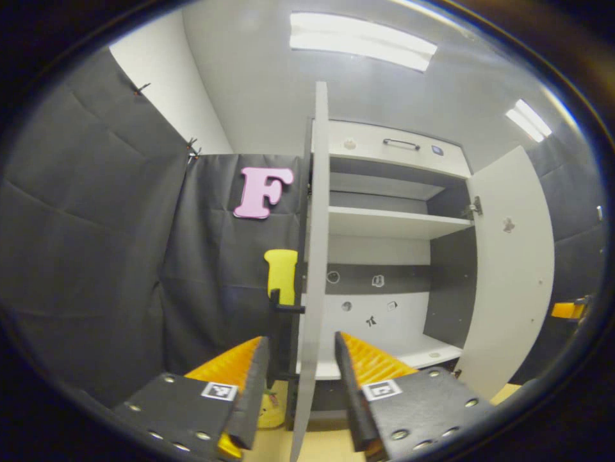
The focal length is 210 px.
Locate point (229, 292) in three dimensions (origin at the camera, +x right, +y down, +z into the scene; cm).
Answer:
(-28.4, 25.5, 67.5)

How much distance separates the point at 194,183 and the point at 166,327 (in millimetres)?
712

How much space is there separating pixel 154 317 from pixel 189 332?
0.589 ft

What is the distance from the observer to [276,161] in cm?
83.0

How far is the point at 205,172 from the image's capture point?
30.71 inches

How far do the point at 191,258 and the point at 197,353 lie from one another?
0.448 metres

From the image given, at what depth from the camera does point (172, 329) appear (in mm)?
612

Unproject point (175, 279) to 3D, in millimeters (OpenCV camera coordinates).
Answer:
(-520, 216, 665)

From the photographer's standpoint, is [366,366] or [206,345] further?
[206,345]

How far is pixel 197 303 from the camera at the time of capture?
65.1 centimetres

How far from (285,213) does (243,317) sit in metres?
0.468

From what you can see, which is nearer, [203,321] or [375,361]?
[375,361]

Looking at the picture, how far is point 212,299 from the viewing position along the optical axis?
26.11 inches

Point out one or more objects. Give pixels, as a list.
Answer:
- shoe cabinet (396, 221)

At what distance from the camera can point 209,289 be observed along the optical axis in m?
0.671

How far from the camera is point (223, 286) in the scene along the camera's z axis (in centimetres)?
67.8

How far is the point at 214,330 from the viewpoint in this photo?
0.632 meters
